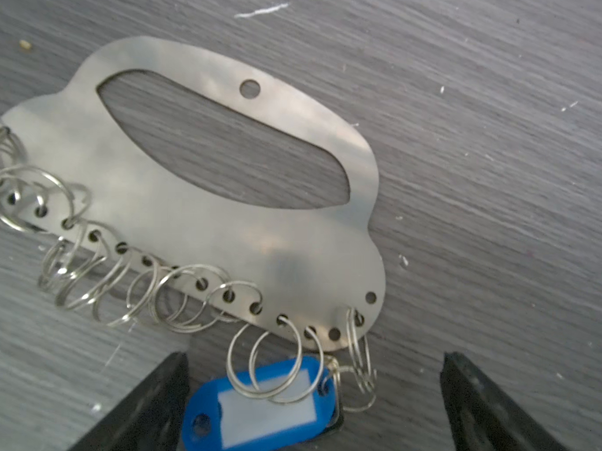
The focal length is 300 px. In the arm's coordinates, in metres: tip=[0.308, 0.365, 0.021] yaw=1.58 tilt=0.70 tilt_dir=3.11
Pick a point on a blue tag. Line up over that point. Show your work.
Blue tag: at (257, 407)
Where the gripper would land: (313, 359)
Offset right in the image ≈ -0.019 m
Offset up in the image ≈ -0.014 m
Image right, in the arm's axes = (cos(yaw), sin(yaw)) = (cos(1.58), sin(1.58)) = (-0.009, 1.000)
Image up, in the arm's axes = (-sin(yaw), cos(yaw)) = (-1.000, -0.009)
Move = offset right · image right + offset up · image up = -0.019 · (-0.009, 1.000) + (-0.014) · (-1.000, -0.009) = (0.014, -0.019) m
New position = tip + move = (0.308, 0.365) + (0.014, -0.019) = (0.322, 0.346) m
Length of the move = √(0.014² + (-0.019)²) = 0.024 m
Lined up before the move (within 0.02 m)? 0.024 ≥ 0.02, so no
